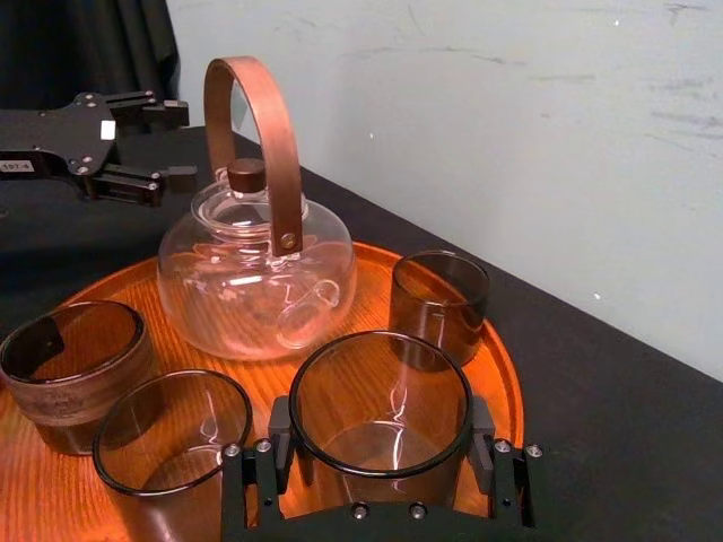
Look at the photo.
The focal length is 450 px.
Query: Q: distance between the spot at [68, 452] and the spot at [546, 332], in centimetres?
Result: 33.0 centimetres
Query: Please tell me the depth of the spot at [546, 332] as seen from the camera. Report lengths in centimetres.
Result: 35.2 centimetres
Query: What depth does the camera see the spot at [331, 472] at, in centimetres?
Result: 15.5 centimetres
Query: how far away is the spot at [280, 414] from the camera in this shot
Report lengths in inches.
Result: 6.6 inches
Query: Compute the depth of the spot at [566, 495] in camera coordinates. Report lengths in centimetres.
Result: 23.7 centimetres
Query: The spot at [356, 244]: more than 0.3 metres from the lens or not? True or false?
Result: true
